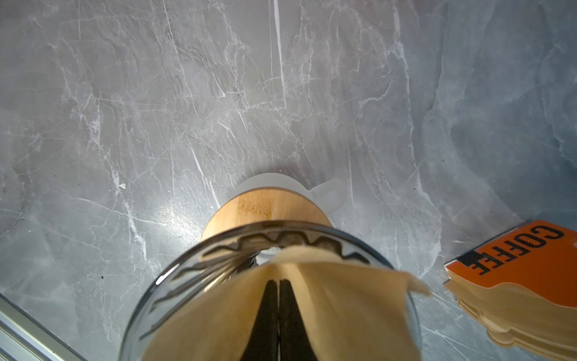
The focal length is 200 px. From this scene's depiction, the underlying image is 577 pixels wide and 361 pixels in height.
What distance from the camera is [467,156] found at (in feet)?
0.740

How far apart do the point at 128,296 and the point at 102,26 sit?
0.291 m

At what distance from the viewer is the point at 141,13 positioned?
0.725 ft

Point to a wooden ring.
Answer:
(265, 209)

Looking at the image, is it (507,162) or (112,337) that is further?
(112,337)

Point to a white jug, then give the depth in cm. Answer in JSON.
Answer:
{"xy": [328, 190], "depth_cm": 23.1}

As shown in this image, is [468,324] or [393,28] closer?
[393,28]

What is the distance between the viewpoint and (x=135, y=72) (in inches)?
8.87

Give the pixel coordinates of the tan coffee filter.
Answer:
(359,300)

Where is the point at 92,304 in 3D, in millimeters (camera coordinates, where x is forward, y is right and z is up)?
(246, -230, -149)

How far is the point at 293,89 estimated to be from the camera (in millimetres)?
224

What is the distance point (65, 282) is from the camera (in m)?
0.245

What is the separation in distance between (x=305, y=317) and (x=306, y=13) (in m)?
0.256

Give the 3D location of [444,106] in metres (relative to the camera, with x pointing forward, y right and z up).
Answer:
(0.222, 0.179, 0.070)

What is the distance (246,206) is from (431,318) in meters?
0.267

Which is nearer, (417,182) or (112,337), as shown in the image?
(417,182)

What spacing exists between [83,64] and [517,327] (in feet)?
1.662

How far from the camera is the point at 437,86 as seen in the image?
22.1cm

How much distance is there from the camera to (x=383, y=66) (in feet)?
0.723

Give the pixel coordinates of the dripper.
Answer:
(174, 271)

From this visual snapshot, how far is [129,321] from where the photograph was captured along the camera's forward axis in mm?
246
